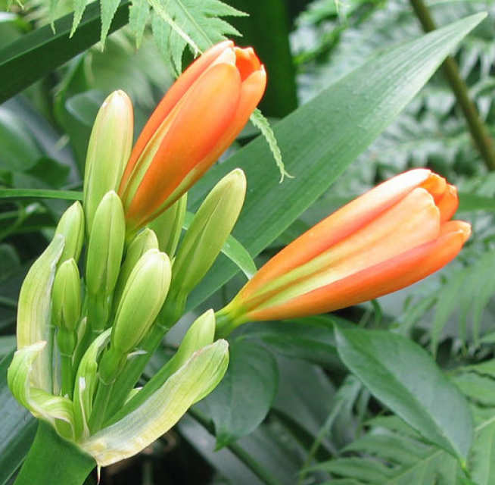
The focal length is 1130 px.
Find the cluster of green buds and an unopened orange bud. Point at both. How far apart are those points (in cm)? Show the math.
Cluster of green buds: pixel (119, 306), depth ≈ 24.6 cm
Unopened orange bud: pixel (358, 253), depth ≈ 24.8 cm
Gap across the image ≈ 5.4 cm
Depth gap = 24.8 - 24.6 = 0.2 cm
Distance = √(gap across the image² + depth gap²) = √(5.4² + 0.2²) = 5.4 cm
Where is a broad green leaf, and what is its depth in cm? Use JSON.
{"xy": [325, 141], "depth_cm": 30.6}
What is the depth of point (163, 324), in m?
0.260
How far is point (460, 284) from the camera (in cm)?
41.5
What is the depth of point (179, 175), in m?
0.246
